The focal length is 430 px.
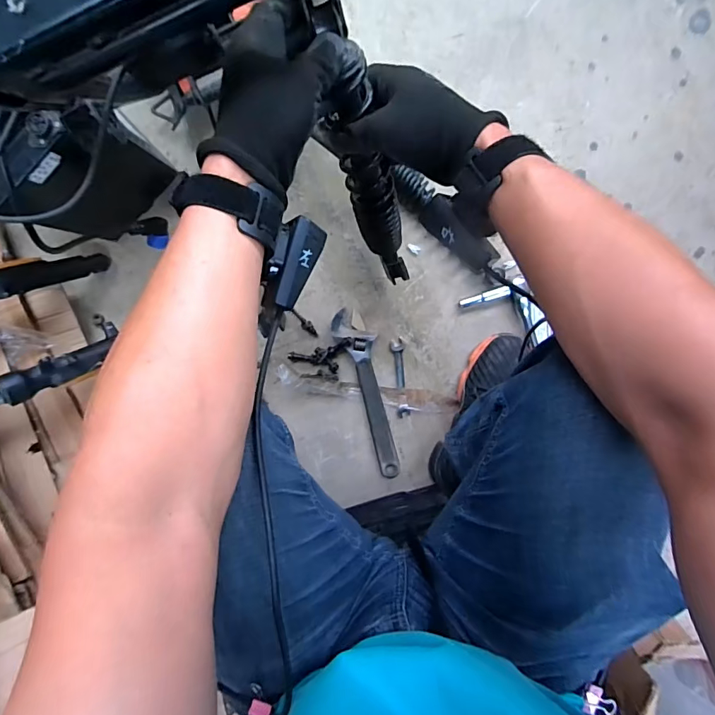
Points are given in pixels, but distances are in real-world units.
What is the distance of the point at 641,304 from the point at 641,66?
27.06 inches

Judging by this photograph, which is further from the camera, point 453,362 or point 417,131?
point 453,362

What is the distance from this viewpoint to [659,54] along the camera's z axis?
662mm

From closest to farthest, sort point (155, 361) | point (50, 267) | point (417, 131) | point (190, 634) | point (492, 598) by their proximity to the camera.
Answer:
point (190, 634)
point (155, 361)
point (417, 131)
point (492, 598)
point (50, 267)

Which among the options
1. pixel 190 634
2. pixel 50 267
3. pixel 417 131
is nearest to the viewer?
pixel 190 634

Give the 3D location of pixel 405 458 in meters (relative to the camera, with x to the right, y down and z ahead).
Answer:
(0.085, 0.178, 0.750)

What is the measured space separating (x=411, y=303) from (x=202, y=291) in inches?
20.09

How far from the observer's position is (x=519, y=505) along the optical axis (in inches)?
12.98

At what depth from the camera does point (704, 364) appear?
7.53 inches

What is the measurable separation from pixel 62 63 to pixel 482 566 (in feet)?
1.507

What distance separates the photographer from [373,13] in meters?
0.663

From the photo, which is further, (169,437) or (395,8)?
(395,8)

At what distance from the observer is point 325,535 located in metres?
0.398

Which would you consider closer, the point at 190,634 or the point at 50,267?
the point at 190,634

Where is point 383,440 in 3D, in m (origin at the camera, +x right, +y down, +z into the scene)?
(0.044, 0.142, 0.733)

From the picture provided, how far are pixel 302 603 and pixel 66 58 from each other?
0.401m

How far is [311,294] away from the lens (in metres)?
0.707

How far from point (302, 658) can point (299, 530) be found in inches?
4.35

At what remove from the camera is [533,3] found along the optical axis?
2.113 ft

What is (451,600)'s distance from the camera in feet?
1.361

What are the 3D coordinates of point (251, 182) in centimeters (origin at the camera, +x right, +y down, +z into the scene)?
(-6.7, -11.0, 27.1)

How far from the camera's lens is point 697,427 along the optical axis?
0.198 m

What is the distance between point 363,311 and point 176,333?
50.6 centimetres
